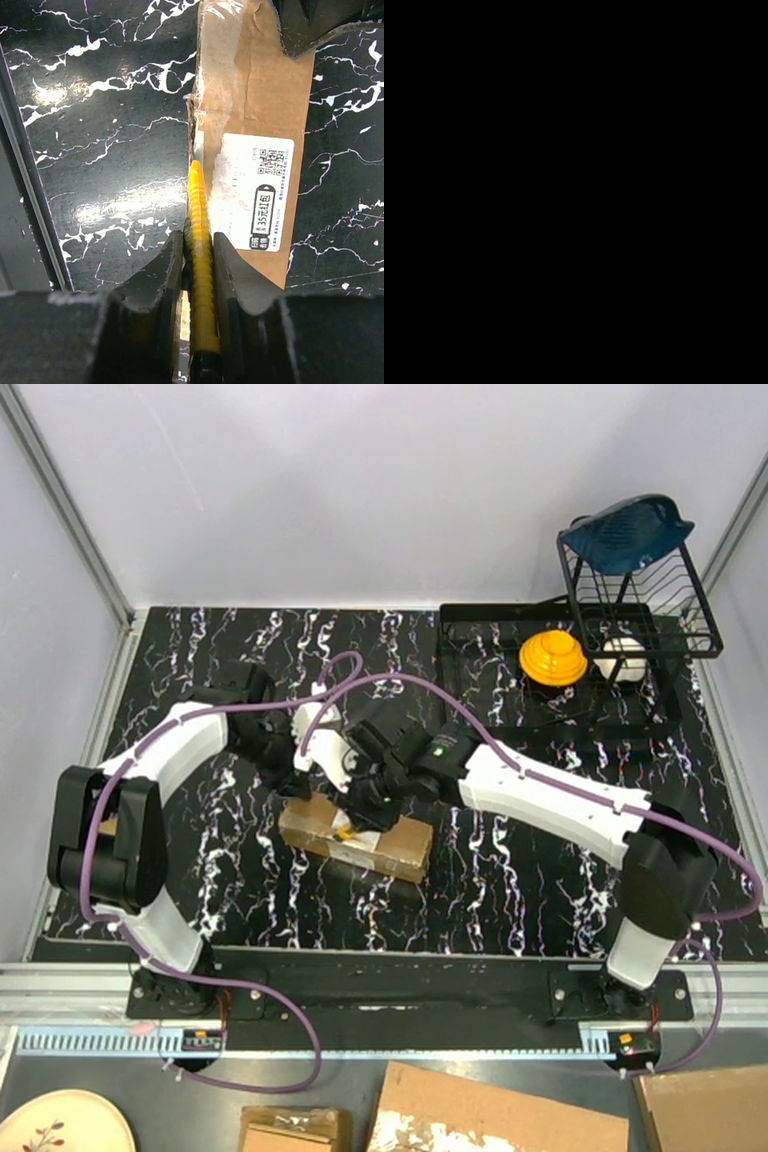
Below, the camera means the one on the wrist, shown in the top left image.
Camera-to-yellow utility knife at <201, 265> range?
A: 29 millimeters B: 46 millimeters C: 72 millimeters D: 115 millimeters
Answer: D: 115 millimeters
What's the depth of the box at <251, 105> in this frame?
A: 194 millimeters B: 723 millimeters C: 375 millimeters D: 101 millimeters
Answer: A: 194 millimeters
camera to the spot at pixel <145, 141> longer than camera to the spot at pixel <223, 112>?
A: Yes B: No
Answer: A: Yes
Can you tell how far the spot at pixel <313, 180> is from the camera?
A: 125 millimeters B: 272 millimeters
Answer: B: 272 millimeters
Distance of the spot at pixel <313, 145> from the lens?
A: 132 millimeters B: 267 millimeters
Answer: B: 267 millimeters
